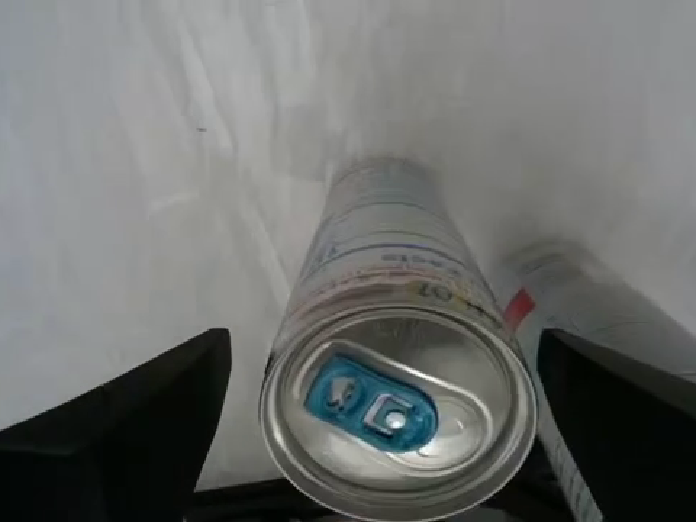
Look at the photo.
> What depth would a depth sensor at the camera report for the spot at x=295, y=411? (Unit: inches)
3.6 inches
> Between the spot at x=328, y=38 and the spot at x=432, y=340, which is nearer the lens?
the spot at x=432, y=340
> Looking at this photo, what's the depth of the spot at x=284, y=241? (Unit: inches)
8.7 inches
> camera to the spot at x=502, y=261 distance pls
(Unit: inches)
8.7 inches
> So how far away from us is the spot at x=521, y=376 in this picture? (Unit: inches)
3.5 inches
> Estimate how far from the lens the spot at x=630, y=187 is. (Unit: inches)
8.1 inches
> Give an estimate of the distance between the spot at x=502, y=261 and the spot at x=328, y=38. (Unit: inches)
4.9 inches
